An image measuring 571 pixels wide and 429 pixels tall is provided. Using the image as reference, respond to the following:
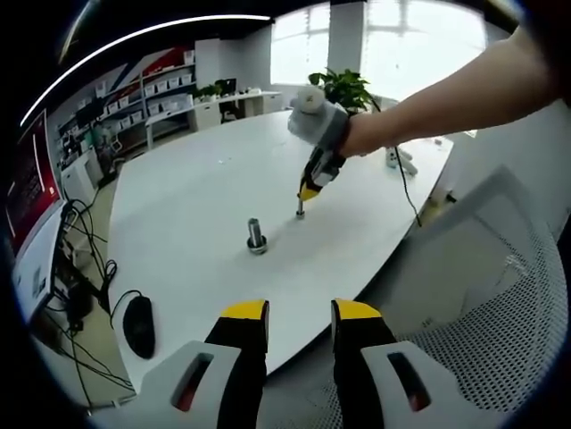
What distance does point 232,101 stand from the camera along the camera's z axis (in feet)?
11.599

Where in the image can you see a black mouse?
(138,326)

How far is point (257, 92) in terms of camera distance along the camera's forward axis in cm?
321.2

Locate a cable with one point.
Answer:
(406, 184)

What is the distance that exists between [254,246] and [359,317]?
26.8 centimetres

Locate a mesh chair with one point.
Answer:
[483,349]

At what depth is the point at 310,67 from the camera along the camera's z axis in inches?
113.40

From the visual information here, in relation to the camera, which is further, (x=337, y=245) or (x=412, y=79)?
(x=412, y=79)

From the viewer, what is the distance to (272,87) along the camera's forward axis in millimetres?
3793

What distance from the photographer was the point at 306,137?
0.245m

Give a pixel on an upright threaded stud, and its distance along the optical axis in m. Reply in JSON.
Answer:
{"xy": [257, 236], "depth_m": 0.316}

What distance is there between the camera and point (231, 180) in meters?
0.527

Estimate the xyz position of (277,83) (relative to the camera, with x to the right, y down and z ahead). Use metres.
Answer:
(-0.457, -3.145, 3.633)

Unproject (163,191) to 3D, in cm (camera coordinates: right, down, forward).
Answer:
(-42.8, -8.2, 49.2)

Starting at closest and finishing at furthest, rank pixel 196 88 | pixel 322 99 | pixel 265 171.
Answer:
pixel 322 99
pixel 265 171
pixel 196 88

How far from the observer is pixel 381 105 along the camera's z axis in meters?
1.053

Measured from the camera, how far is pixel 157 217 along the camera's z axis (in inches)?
15.81

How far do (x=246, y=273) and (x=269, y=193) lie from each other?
0.234 m

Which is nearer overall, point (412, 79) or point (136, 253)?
point (136, 253)

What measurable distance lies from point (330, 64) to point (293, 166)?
290.6 centimetres

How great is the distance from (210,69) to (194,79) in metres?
0.533

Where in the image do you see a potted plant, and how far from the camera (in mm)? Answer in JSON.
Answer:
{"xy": [343, 85], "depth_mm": 840}

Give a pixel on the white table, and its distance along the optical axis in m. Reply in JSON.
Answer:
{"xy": [197, 197], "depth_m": 0.468}
